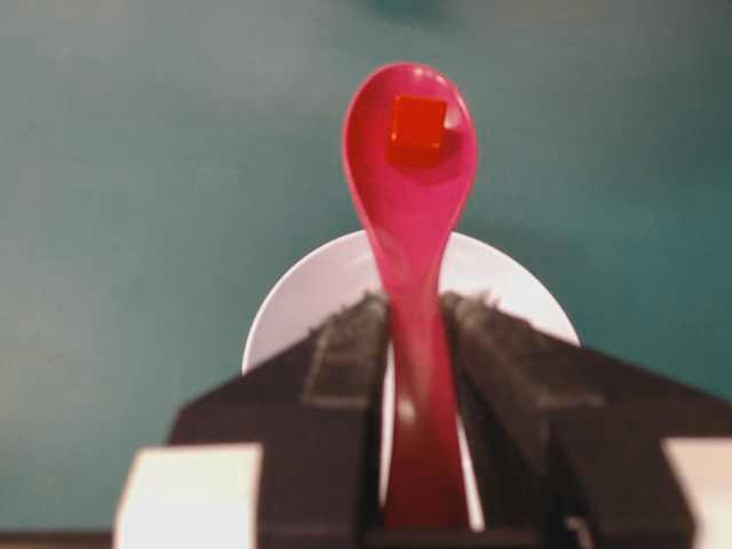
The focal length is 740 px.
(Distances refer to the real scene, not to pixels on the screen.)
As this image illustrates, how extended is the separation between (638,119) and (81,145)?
13.76 inches

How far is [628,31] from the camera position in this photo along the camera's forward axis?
0.521 m

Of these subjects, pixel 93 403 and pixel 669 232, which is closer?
pixel 93 403

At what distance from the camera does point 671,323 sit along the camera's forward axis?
420mm

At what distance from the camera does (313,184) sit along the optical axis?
43.8 cm

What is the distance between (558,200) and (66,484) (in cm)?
31.3

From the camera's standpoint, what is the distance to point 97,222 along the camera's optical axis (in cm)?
41.4

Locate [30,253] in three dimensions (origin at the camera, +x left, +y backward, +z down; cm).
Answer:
(17.9, -40.1, -1.7)

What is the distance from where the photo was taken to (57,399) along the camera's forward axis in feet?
1.208

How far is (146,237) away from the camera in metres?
0.413

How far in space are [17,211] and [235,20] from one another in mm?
188

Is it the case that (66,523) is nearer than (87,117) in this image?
Yes

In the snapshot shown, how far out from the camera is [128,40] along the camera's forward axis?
473 millimetres

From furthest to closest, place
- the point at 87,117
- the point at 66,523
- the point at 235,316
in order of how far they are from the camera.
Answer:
1. the point at 87,117
2. the point at 235,316
3. the point at 66,523

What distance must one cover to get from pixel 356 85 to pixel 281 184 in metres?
0.090

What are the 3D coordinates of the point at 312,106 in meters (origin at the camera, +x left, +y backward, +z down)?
(0.030, -0.464, -0.111)

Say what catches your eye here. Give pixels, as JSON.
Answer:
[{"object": "scoop", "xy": [418, 129]}]

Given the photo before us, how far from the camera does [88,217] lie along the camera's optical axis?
1.359 feet
